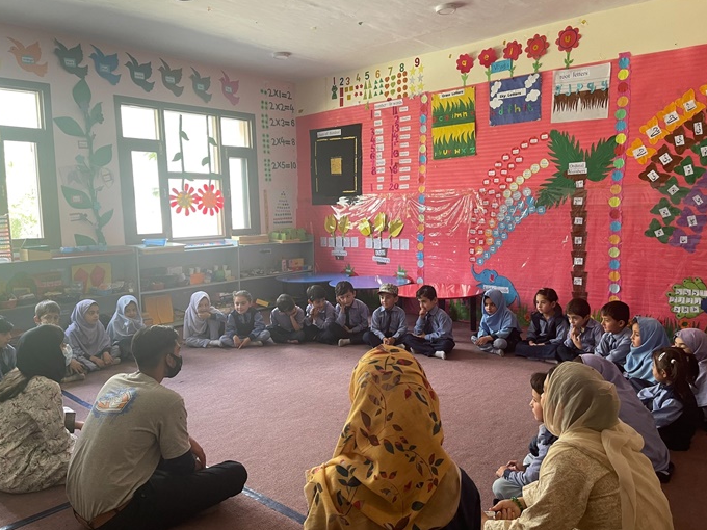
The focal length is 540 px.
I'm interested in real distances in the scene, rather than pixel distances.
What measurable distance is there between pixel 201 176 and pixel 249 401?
11.8ft

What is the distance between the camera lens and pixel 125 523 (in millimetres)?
2075

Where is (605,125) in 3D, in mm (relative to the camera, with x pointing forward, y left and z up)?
(4956, -2308, 1280)

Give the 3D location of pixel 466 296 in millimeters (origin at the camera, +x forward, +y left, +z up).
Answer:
(5431, -1132, -318)

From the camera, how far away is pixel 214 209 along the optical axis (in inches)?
266

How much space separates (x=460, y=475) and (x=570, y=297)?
4.23m

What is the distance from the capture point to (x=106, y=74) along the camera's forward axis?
18.4 feet

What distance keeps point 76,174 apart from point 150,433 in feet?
14.0

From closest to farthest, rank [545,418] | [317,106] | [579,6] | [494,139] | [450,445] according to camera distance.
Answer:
1. [545,418]
2. [450,445]
3. [579,6]
4. [494,139]
5. [317,106]

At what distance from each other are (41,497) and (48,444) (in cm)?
25

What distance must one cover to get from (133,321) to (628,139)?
4804mm

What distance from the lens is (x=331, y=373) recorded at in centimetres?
440

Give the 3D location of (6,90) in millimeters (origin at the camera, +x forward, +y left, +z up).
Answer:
(5062, 3234, 1624)

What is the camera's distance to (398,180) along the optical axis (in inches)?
257

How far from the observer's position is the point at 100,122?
562cm

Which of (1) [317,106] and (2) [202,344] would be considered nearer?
(2) [202,344]

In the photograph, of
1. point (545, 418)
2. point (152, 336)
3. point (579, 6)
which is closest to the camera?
point (545, 418)

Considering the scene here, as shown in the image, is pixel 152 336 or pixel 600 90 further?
pixel 600 90

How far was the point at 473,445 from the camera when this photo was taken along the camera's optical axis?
297 centimetres

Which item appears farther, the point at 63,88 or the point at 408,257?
the point at 408,257

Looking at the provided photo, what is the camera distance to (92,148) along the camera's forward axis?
219 inches

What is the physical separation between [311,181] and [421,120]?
190cm

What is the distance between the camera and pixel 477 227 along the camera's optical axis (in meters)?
5.88
